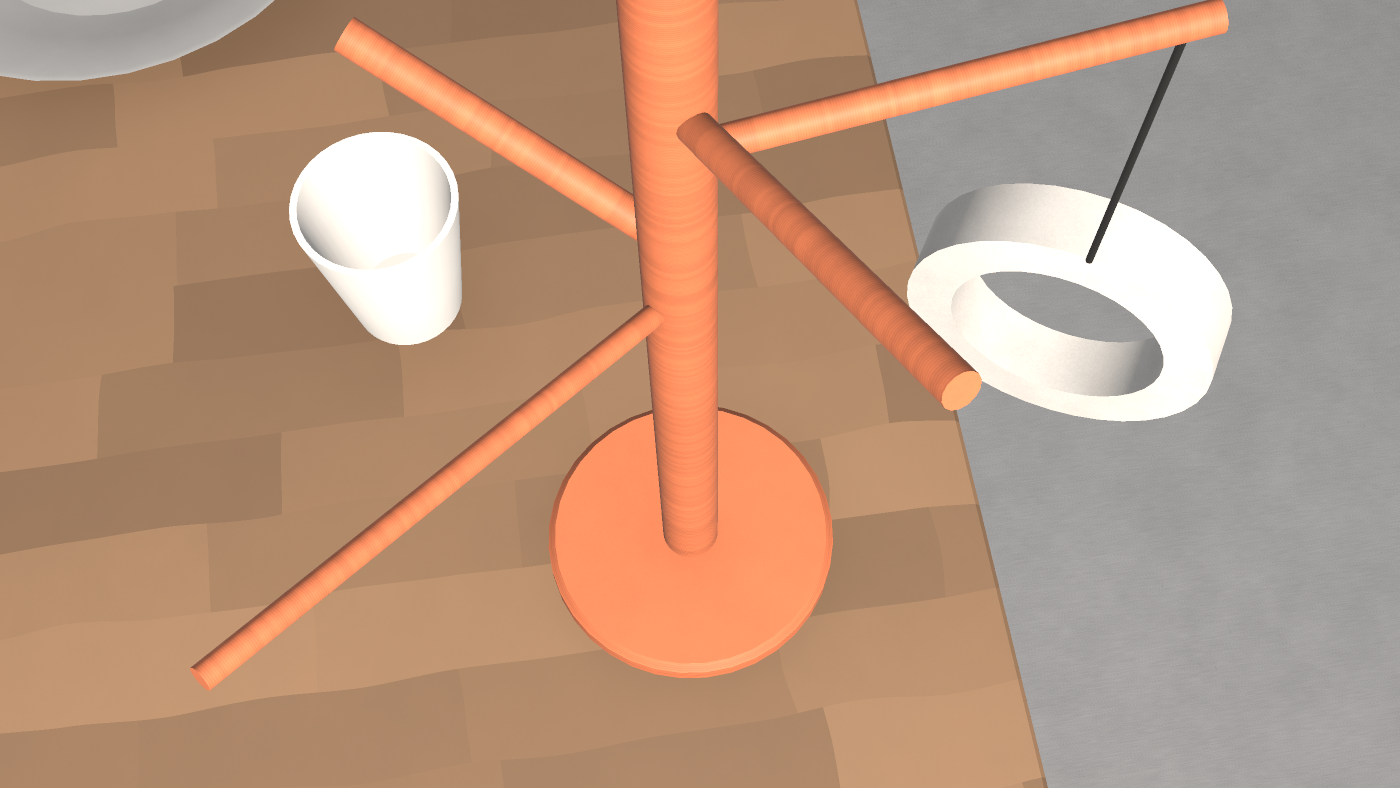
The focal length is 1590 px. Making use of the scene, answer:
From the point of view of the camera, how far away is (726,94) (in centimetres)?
75.9

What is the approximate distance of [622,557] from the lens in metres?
0.646

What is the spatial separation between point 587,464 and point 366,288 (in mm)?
116

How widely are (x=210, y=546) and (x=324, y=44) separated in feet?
0.853

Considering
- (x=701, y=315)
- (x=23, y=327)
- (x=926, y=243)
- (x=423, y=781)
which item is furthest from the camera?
(x=23, y=327)

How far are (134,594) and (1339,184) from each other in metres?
1.403

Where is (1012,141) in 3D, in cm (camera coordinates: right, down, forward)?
(33.6, -27.2, 170.5)

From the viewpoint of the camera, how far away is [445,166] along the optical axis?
0.648 meters

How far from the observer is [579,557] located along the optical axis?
2.121 ft

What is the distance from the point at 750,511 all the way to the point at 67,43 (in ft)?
1.328

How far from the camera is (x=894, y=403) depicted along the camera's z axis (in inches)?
27.15

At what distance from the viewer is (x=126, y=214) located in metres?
0.734

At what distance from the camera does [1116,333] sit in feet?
5.268

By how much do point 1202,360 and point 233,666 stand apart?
32.5 centimetres

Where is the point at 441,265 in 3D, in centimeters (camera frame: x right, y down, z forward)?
(-10.6, -5.3, 65.0)

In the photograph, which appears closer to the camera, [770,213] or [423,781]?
[770,213]

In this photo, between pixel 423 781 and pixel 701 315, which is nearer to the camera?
pixel 701 315

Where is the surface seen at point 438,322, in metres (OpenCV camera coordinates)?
(-0.115, -0.031, 0.694)

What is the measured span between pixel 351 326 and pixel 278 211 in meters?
0.072

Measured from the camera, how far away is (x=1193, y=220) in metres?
1.661

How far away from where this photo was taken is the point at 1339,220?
65.33 inches

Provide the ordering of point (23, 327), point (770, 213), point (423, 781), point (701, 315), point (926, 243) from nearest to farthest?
point (770, 213), point (701, 315), point (926, 243), point (423, 781), point (23, 327)

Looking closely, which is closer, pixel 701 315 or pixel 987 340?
pixel 701 315
